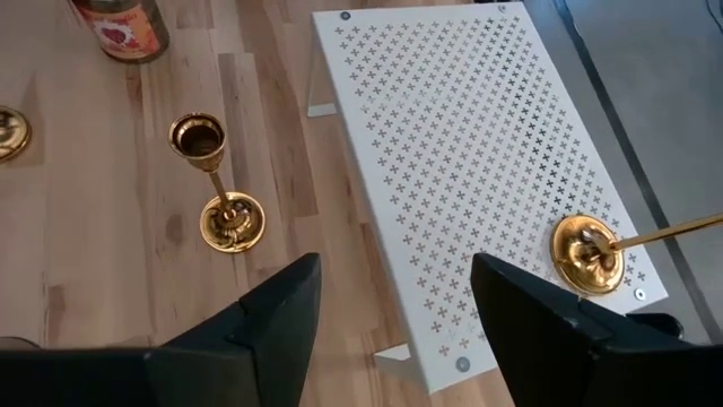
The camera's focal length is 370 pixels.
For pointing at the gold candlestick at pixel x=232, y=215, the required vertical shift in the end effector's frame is down.
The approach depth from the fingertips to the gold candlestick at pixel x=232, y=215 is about 25.7 cm.
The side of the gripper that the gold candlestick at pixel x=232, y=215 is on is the left.
